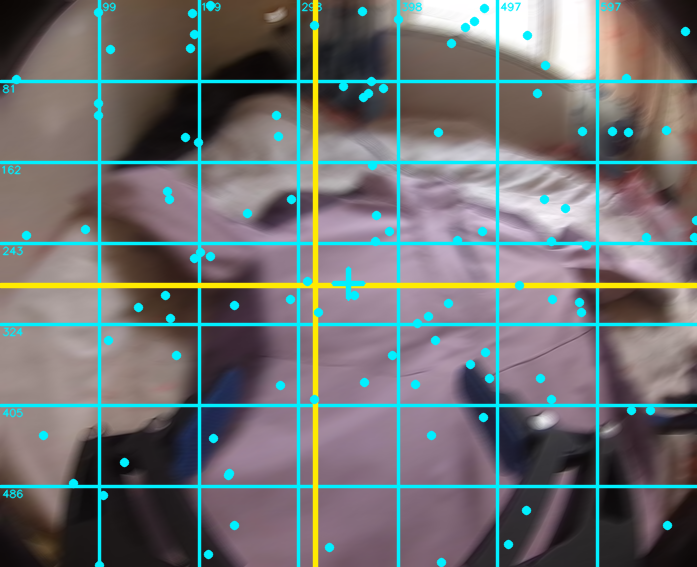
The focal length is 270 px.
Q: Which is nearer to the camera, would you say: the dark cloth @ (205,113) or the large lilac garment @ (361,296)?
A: the large lilac garment
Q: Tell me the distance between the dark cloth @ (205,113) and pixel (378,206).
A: 21.2 in
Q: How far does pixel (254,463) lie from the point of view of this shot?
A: 6.6 in
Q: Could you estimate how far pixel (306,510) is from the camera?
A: 5.6 in
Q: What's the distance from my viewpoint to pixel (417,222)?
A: 15.8 in
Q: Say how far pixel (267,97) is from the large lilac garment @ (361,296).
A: 28.4 in
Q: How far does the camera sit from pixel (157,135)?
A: 17.1 in
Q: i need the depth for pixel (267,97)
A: 24.2 in
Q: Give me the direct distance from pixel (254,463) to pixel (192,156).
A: 26.6 in
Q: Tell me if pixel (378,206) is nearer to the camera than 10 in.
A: no
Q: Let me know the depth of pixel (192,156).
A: 20.6 in
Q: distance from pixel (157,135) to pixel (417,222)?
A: 24.8 in
